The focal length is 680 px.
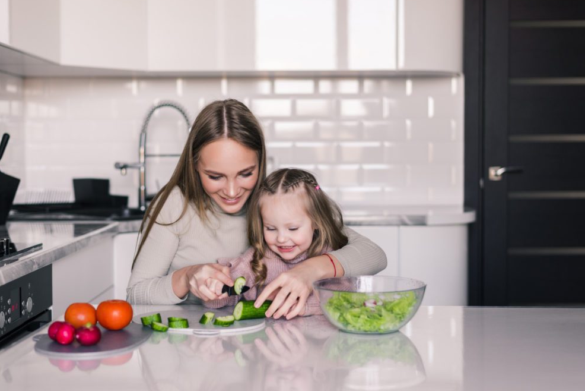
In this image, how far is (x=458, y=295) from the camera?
3.16m

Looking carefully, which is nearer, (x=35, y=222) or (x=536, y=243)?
(x=35, y=222)

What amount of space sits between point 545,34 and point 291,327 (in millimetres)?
2676

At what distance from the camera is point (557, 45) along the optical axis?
136 inches

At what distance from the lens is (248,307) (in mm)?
1402

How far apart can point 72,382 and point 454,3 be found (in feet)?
9.21

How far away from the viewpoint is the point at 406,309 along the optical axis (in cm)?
128

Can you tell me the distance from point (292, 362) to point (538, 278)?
265 centimetres

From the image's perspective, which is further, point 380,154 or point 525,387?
point 380,154

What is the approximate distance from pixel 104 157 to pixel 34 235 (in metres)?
1.24

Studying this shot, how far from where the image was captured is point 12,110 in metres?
3.33

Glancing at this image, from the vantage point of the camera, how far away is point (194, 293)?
155cm

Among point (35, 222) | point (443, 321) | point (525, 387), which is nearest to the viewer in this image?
point (525, 387)

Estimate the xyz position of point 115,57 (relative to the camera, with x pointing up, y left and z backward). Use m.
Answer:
(0.63, 0.81, -3.12)

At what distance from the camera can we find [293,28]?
127 inches

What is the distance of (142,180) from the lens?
3276 mm

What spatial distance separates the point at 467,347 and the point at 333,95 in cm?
249

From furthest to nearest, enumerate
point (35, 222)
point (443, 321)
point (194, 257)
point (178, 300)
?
point (35, 222), point (194, 257), point (178, 300), point (443, 321)

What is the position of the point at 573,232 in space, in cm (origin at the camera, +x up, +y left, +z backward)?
(-19, -142, -344)

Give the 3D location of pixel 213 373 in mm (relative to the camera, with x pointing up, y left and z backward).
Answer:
(-273, 121, -1045)

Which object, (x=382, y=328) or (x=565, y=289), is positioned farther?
(x=565, y=289)

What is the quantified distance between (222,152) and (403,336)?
0.75 meters

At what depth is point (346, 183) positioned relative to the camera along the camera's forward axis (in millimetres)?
3578
